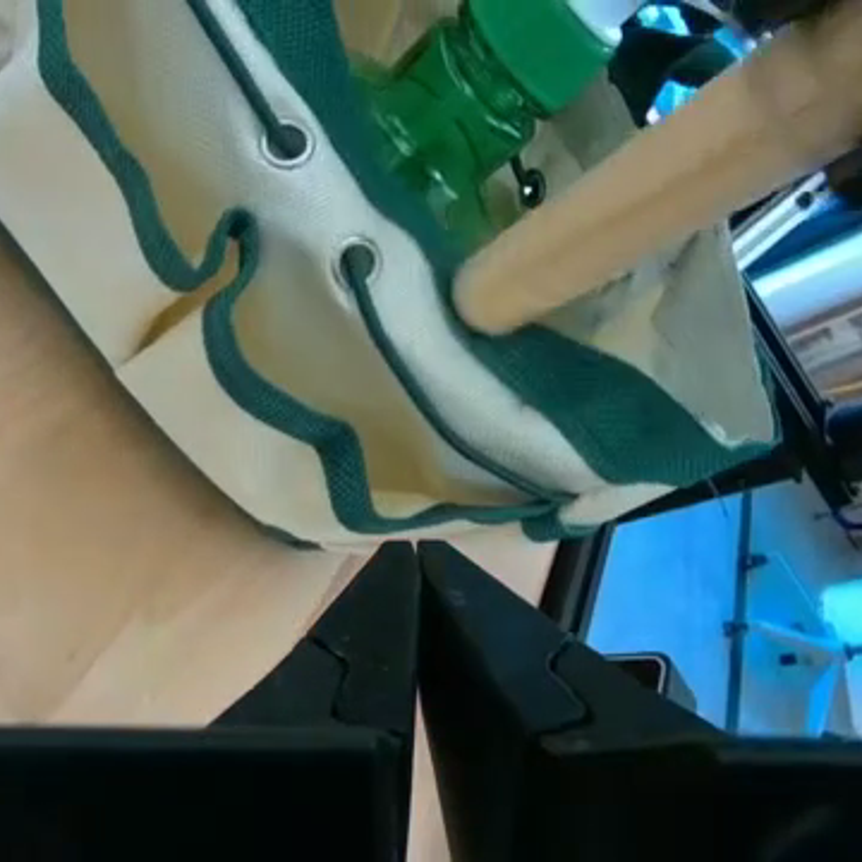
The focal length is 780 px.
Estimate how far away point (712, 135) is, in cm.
9.5
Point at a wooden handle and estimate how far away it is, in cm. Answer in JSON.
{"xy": [860, 63], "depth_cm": 7.9}
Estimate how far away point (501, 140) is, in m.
0.191
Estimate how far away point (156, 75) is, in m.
0.142
